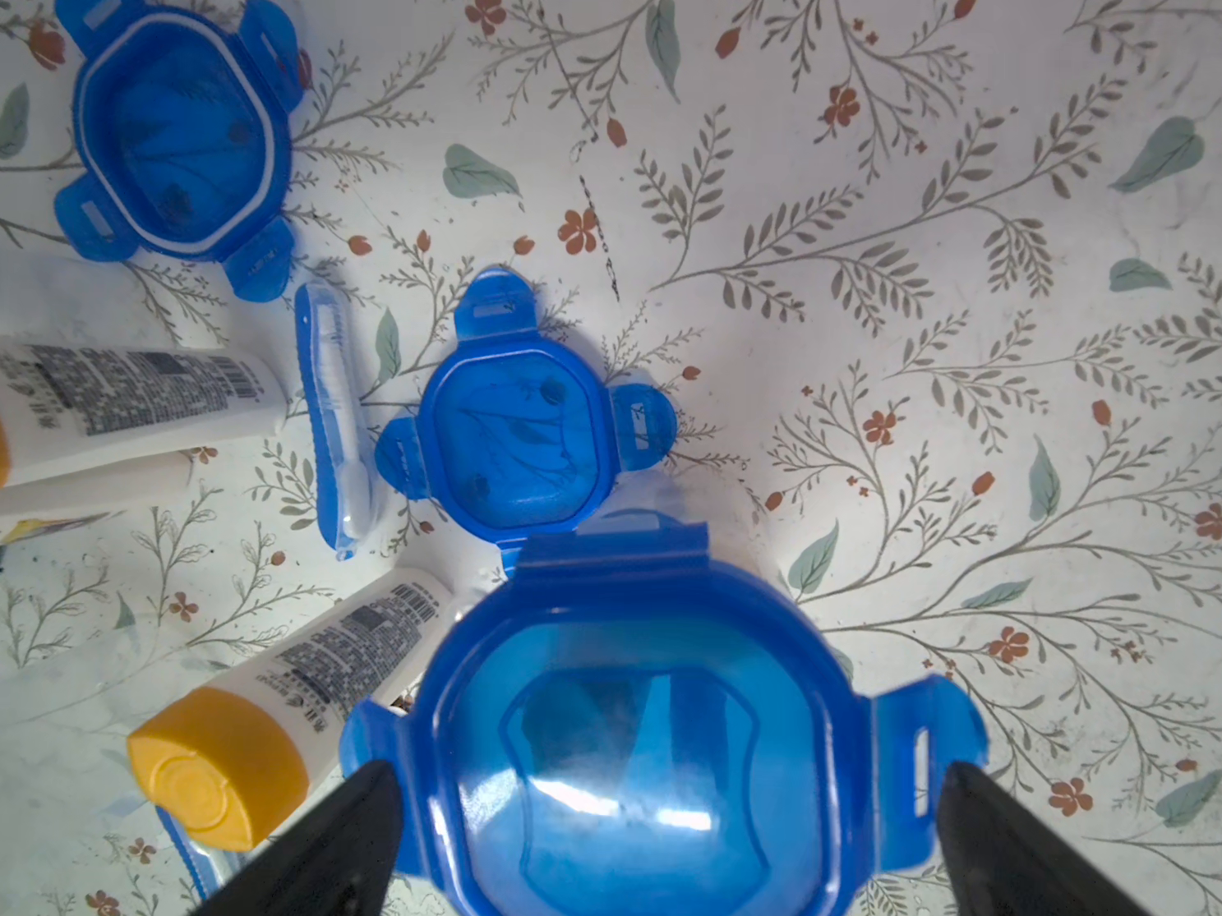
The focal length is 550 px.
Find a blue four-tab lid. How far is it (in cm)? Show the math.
Pixel: (521, 439)
Edge pixels: (438, 368), (610, 489)
Apparent size = √((610 - 438)² + (489 - 368)²) = 210 px
Actual size ≈ 8.6 cm
Distance = focal length × actual size / apparent size = 550 × 8.6 / 210 = 22.5 cm
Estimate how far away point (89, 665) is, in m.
0.278
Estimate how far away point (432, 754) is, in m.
0.094
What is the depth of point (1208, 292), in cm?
20.9
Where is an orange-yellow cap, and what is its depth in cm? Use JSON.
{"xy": [214, 757], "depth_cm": 14.0}
